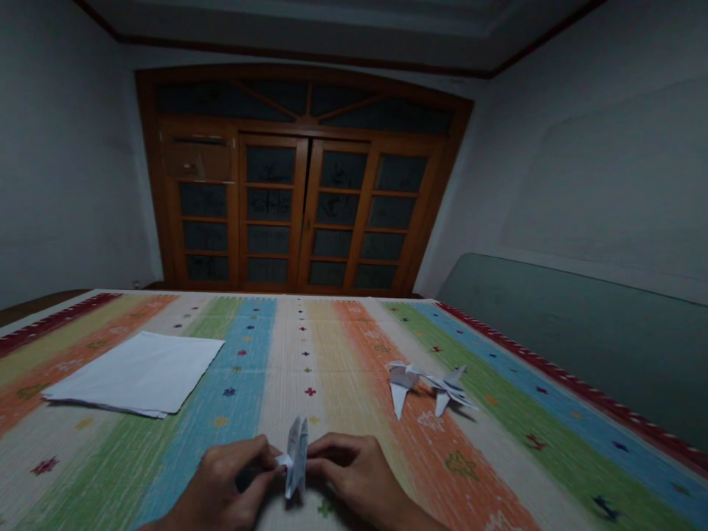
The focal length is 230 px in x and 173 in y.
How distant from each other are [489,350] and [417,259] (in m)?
1.946

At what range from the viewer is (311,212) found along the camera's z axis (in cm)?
211.9

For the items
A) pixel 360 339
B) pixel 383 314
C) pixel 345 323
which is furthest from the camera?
pixel 383 314

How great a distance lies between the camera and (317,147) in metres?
1.880

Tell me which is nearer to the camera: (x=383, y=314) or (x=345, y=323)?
(x=345, y=323)

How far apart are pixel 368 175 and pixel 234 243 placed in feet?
4.914

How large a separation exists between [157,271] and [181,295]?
1.963 meters

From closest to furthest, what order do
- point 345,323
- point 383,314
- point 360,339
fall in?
point 360,339
point 345,323
point 383,314

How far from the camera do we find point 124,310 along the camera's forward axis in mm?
571

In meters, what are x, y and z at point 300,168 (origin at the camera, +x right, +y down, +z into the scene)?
(-0.462, -1.102, 1.923)

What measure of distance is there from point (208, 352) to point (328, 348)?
11.27 inches

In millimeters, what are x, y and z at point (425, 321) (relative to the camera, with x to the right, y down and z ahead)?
(231, 251, 835)

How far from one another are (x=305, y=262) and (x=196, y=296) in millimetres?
1587

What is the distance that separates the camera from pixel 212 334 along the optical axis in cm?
53.9

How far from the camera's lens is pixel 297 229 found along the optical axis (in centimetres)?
214.7

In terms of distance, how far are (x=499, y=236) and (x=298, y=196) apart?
63.27 inches

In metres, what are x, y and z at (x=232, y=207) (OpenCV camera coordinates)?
(-1.107, -0.707, 1.926)

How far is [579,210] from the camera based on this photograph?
1560 mm

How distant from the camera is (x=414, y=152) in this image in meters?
2.127

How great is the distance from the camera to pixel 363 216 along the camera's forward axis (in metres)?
2.228

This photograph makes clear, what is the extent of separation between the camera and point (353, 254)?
2.319m
